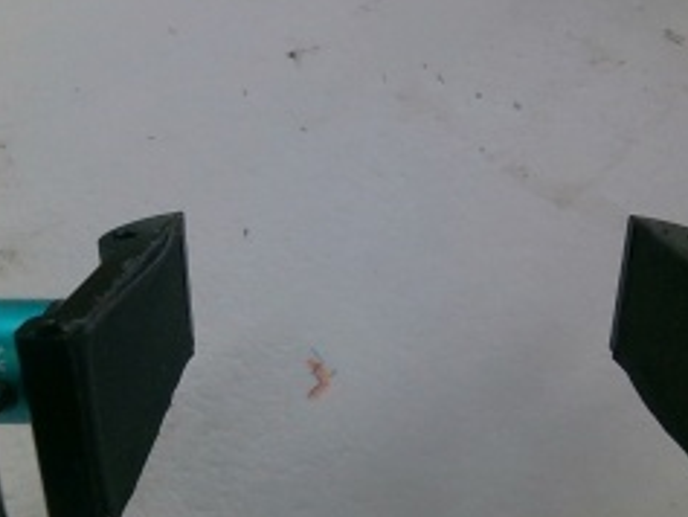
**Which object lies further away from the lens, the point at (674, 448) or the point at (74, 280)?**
the point at (74, 280)

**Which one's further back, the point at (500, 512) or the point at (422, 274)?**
the point at (422, 274)

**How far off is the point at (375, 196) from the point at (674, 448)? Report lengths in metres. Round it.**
about 0.11 m

